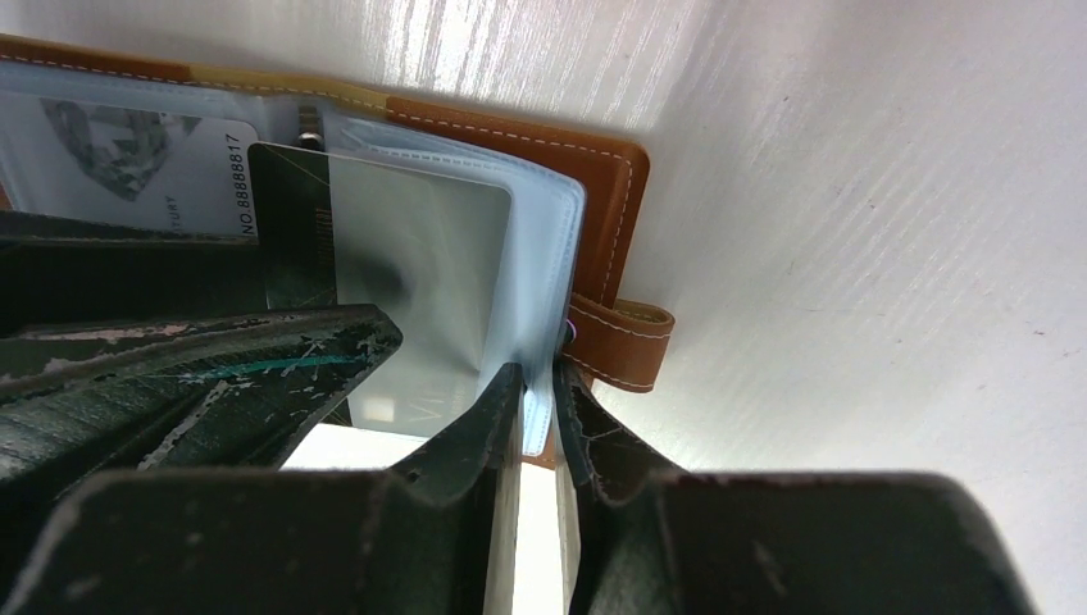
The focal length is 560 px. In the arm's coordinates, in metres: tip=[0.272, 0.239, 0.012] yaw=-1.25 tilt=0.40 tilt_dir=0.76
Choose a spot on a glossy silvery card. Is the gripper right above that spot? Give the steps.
Glossy silvery card: pixel (133, 167)
Going straight down, the gripper lands at: (534, 371)
Offset right in the picture ≈ -0.087 m
Offset up in the picture ≈ 0.056 m
Picture right, in the arm's axes = (cos(yaw), sin(yaw)) = (cos(-1.25), sin(-1.25)) = (0.315, -0.949)
Picture up, in the arm's axes = (-sin(yaw), cos(yaw)) = (0.949, 0.315)
Move = offset right * picture right + offset up * picture up = -0.087 * (0.315, -0.949) + 0.056 * (0.949, 0.315) = (0.026, 0.100) m
Target = tip + move = (0.272, 0.239) + (0.026, 0.100) = (0.298, 0.339) m
Distance to move = sqrt(0.026^2 + 0.100^2) = 0.103 m
Lined up (within 0.02 m)? 0.103 >= 0.02, so no
